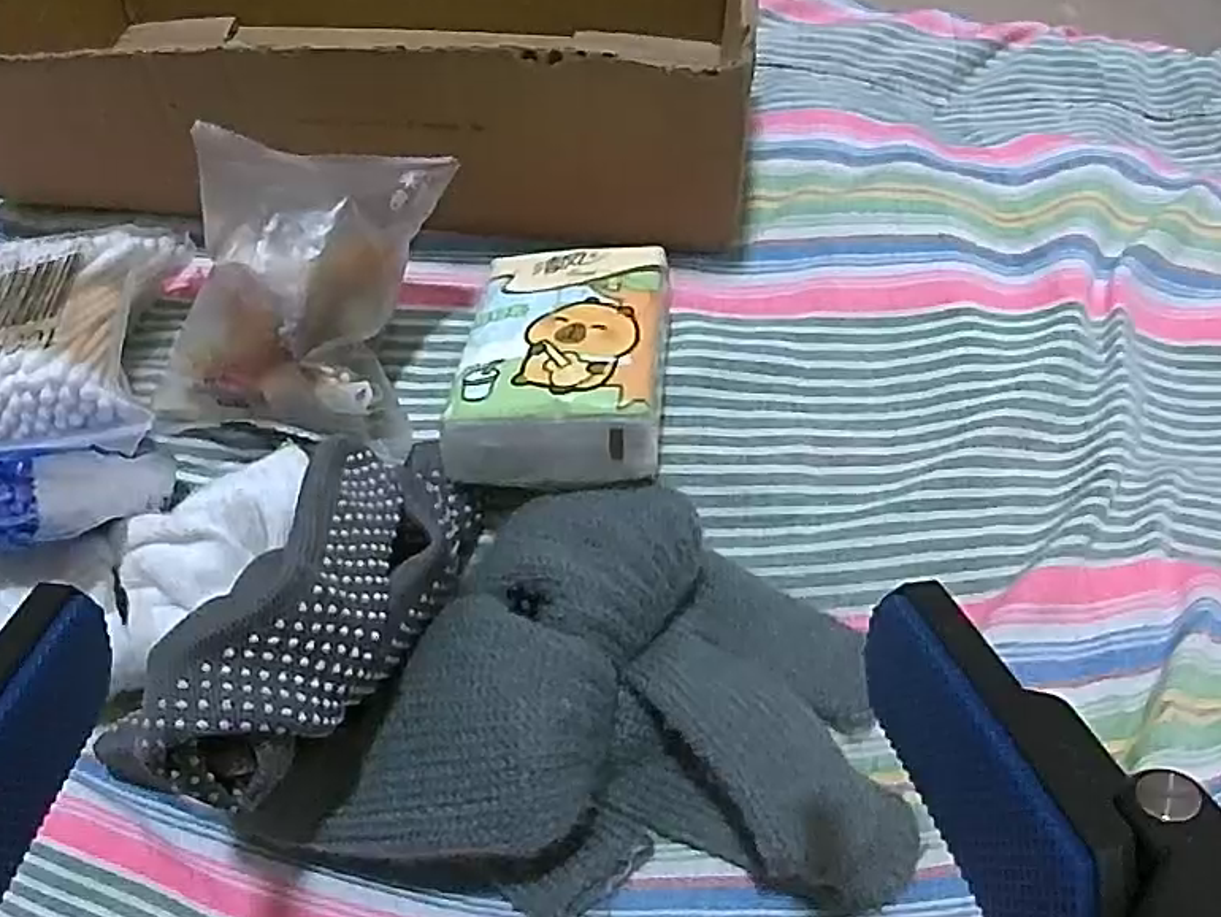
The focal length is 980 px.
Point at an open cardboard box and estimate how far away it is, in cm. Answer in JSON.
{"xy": [376, 83], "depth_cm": 24.8}
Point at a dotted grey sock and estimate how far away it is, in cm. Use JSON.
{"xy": [297, 636], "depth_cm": 15.3}
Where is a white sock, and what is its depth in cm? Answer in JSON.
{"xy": [218, 543], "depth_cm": 20.7}
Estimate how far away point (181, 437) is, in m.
0.249
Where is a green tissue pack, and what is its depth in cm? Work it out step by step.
Pixel: (566, 367)
Opposite edges: (461, 361), (663, 374)
Span in the image = √((663 - 461)² + (374 - 361)²) = 202 px
True span ≈ 4.5 cm
Depth = focal length × true span / span in the image = 980 × 4.5 / 202 = 21.8 cm
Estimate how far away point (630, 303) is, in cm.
22.5
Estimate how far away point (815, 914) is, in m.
0.147
